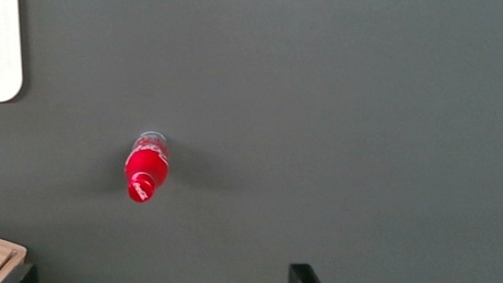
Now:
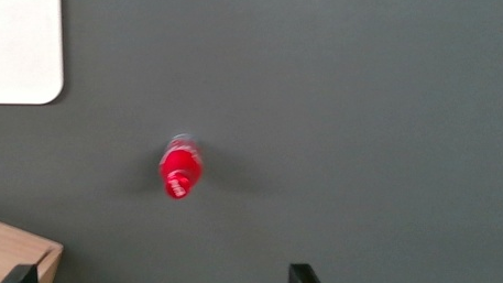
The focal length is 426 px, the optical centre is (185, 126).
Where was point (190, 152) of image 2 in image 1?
[156, 151]
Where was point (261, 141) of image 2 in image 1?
[230, 138]
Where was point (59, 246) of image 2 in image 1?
[23, 249]
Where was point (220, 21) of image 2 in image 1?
[187, 14]
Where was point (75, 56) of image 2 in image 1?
[35, 51]
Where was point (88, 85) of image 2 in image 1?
[50, 81]
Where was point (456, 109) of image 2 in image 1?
[424, 103]
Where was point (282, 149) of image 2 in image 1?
[252, 145]
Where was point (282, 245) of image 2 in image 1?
[253, 242]
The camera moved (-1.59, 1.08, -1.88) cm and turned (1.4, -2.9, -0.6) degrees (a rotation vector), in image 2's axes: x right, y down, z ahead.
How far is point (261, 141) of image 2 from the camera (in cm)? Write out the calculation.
Match in image 1: (230, 138)
Lens distortion: small
Without the rotation = (230, 138) rotated by (-1.4, 2.9, 0.6) degrees = (252, 149)
Shift in x = 252 - 261 = -9 px, too small to triangulate
Estimated depth: about 63.0 cm
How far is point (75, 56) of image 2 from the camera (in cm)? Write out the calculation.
Match in image 1: (35, 51)
Lens distortion: small
Without the rotation = (35, 51) rotated by (-1.4, 2.9, 0.6) degrees = (60, 61)
Shift in x = 60 - 75 = -15 px
Pixels from centre = 60 - 185 = -125 px
Depth = (focal length * move right - pixels from centre * move ahead) / shift = (426 * (-1.59) - (-125) * (-1.88)) / (-15) = (-677.34 - 235) / (-15) = -912.34 / (-15) = 60.8 cm
